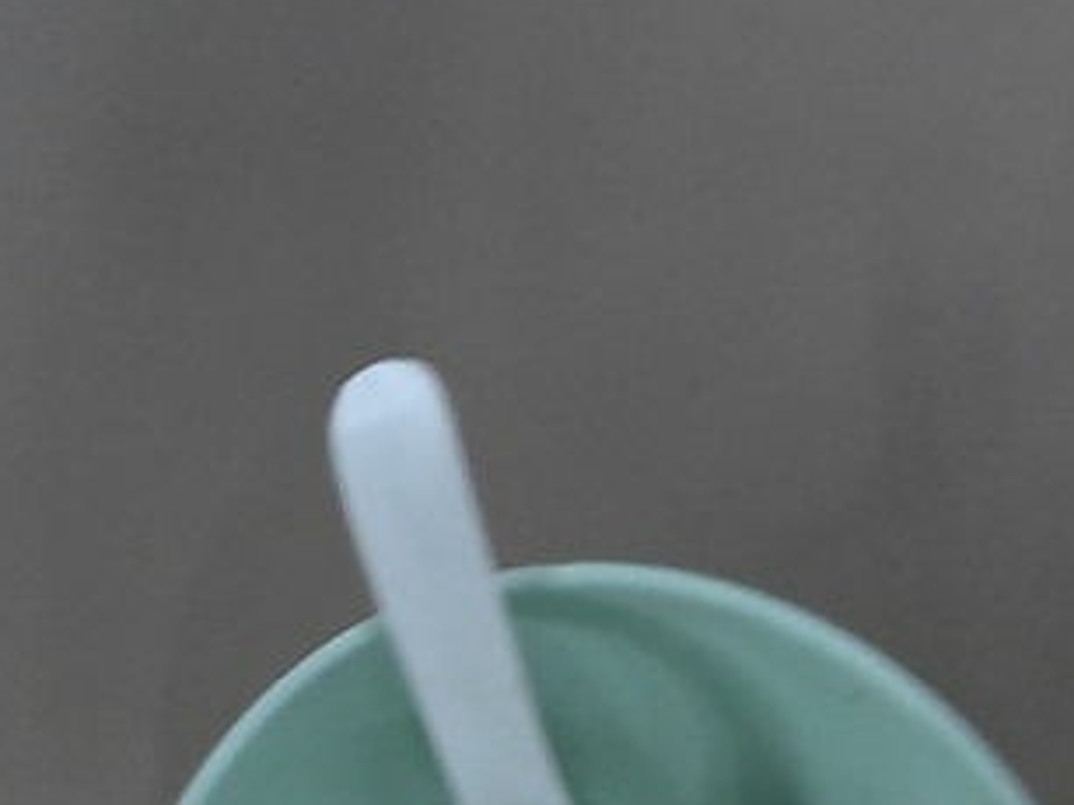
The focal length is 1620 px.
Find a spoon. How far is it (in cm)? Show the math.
Position in the image: (498, 778)
Opposite edges: (407, 674), (513, 636)
Size in pixels = sqrt((513 - 407)**2 + (674 - 636)**2) = 113 px
Actual size ~ 1.6 cm
Depth = focal length * actual size / size in pixels = 1620 * 1.6 / 113 = 22.9 cm
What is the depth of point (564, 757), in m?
0.250
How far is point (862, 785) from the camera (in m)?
0.226
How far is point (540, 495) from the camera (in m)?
0.283
